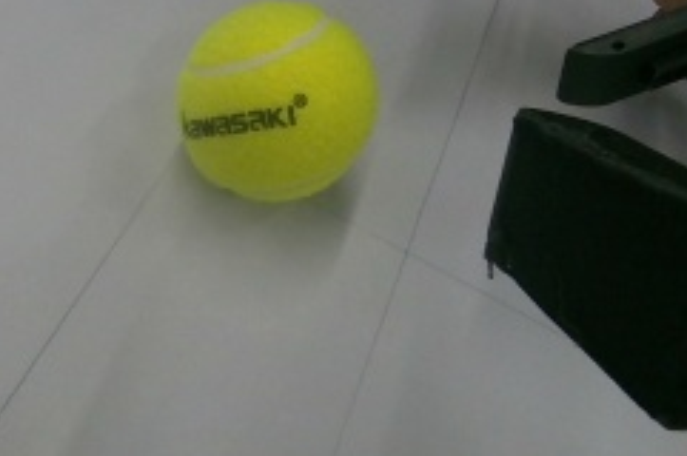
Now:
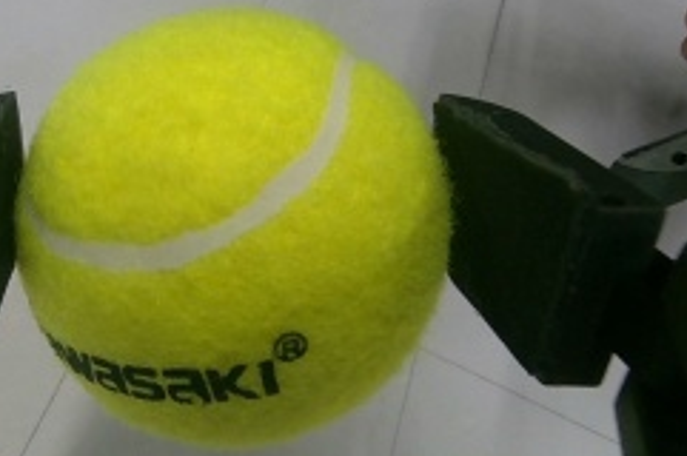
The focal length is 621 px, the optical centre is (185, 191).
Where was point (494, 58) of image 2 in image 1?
[489, 42]
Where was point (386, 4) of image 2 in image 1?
out of view
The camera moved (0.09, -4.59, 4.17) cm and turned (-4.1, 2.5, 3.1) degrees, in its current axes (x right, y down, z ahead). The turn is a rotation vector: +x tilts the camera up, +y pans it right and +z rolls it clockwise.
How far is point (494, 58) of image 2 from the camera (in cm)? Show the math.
Same point in image 1: (489, 42)
Lens distortion: small
Corrected for the turn = (489, 42) rotated by (4.1, -2.5, -3.1) degrees = (452, -18)
Parallax in y = -18 − 58 = -76 px
Pixels from centre = -18 − 191 = -209 px
Depth = (focal length × move down − pixels from centre × move ahead) / parallax = (621 × (-4.59) − (-209) × 4.17) / (-76) = (-2850.39 − (-871.53)) / (-76) = -1978.86 / (-76) = 26.0 cm
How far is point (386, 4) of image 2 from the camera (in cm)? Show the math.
Same point in image 1: out of view, so can't triangulate
Depth by eye ≈ 26.5 cm
